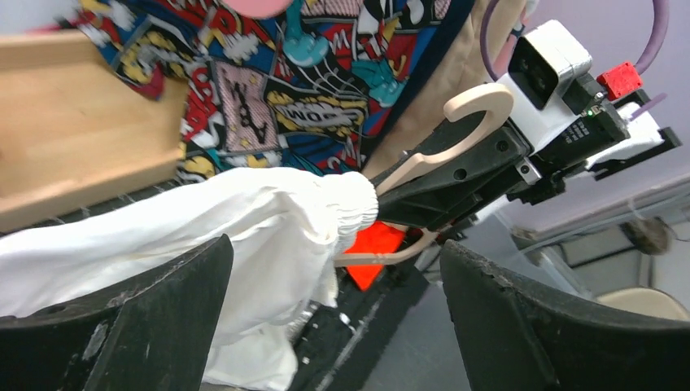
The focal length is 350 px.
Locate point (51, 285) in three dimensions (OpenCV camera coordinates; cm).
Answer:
(-12.0, 3.6, 14.4)

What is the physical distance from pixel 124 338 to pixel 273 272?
0.135 m

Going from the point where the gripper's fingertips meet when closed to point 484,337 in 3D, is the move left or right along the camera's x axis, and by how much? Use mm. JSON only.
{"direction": "right", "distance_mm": 45}

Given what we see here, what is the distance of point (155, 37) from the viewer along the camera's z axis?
0.561 meters

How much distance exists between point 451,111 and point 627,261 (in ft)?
11.476

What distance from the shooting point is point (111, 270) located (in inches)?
6.08

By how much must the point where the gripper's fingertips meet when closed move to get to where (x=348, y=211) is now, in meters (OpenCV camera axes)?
(0.009, -0.010, 0.074)

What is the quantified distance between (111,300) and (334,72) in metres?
0.413

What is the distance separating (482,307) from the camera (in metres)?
0.102

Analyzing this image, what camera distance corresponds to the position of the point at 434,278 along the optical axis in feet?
2.224

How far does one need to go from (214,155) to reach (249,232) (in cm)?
36.0

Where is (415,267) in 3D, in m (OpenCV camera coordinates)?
(0.146, 0.131, 0.672)

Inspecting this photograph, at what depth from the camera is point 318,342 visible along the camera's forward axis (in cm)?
52.6

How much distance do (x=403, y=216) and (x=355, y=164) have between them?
29.8cm

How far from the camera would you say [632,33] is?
54.9 centimetres

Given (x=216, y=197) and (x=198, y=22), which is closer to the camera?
(x=216, y=197)

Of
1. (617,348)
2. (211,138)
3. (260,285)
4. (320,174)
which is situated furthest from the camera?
(320,174)

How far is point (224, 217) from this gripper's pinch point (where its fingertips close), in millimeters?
60

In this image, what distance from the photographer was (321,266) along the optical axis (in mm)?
205

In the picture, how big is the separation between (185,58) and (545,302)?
0.657m

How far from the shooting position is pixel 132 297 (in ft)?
0.260

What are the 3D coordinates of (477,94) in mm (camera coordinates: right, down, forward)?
(75, -57, 190)

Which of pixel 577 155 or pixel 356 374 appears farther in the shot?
pixel 356 374

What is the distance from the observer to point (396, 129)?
1.949 feet

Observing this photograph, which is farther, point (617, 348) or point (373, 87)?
point (373, 87)

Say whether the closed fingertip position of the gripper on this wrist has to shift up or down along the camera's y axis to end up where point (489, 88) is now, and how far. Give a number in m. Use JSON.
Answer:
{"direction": "up", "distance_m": 0.078}

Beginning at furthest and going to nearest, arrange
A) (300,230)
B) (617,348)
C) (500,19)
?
(500,19)
(300,230)
(617,348)
